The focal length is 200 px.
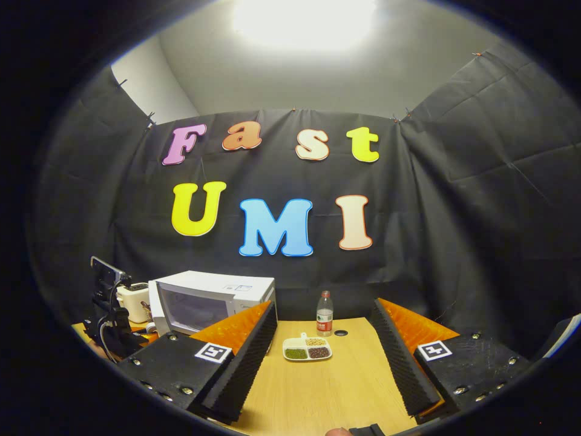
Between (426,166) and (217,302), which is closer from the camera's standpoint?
(217,302)

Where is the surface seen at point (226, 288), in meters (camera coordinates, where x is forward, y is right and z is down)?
(0.574, -0.216, 0.256)

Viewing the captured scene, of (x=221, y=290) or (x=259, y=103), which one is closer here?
(x=221, y=290)

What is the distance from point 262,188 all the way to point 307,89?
1.837 m

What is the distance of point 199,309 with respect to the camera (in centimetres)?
55.5

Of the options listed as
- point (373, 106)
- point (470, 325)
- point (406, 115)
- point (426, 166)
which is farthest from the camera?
point (373, 106)

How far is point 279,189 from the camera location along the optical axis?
3.099 feet

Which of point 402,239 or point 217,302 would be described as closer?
point 217,302

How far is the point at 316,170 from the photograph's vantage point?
966mm

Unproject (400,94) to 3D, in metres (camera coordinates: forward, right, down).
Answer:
(1.561, 1.198, -1.673)

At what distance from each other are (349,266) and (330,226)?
0.236 metres

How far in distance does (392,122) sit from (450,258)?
3.383 feet

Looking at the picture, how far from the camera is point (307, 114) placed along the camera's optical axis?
3.464 feet

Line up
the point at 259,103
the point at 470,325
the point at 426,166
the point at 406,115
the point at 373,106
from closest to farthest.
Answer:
the point at 470,325 < the point at 426,166 < the point at 406,115 < the point at 373,106 < the point at 259,103

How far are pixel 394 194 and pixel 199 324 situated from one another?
1.121m

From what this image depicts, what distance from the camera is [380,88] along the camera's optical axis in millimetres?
1566

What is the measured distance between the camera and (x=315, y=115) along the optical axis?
1.054 meters

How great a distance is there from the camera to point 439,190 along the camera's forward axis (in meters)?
0.714

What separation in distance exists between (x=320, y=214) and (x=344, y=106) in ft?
6.562

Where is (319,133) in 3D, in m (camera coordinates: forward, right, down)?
(1.017, 0.152, -0.555)

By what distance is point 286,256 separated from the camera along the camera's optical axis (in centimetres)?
88.0

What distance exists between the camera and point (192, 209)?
0.918 meters

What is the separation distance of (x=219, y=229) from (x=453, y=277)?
110.3 centimetres
